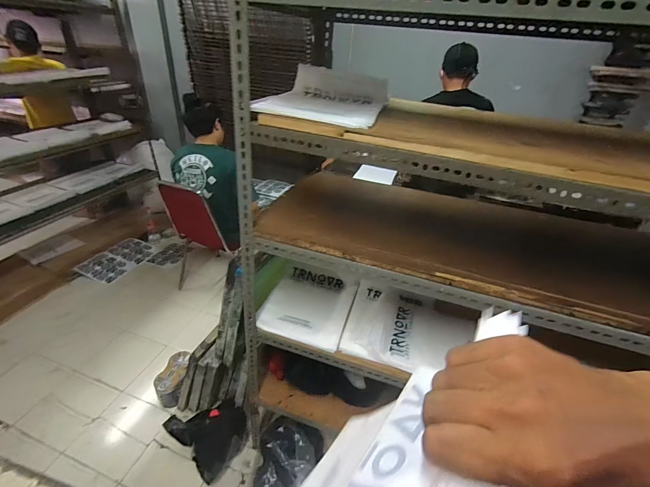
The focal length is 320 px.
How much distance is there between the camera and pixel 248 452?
1.346 m

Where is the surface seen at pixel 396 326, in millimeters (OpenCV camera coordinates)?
(222, 257, 989)

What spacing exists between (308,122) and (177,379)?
1415 millimetres

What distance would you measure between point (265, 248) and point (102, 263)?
205.1 centimetres

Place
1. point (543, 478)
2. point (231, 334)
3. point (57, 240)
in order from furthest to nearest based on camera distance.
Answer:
point (57, 240) > point (231, 334) > point (543, 478)

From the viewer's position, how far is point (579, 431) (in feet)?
0.491

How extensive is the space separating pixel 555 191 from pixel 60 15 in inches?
113.51

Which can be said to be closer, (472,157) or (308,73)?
(472,157)

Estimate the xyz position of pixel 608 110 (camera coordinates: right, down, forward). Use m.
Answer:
(1.574, -0.741, 1.769)

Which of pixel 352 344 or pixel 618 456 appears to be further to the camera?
pixel 352 344

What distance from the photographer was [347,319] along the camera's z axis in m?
1.007

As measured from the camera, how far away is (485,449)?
0.496 ft

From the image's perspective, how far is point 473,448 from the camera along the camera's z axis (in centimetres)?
15.4

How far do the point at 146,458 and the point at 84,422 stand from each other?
36.0 centimetres

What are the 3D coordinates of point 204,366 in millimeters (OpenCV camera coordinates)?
(-461, 472, 1220)

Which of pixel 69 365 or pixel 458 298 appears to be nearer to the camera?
pixel 458 298

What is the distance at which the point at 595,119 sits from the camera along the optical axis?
1.858 meters

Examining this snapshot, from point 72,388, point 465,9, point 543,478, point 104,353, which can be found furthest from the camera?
point 104,353

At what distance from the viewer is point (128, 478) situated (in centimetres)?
126.3

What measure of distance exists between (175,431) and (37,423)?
0.785m

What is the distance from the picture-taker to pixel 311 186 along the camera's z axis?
1.077 m

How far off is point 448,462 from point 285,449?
1.302 meters

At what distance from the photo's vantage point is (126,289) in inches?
83.21
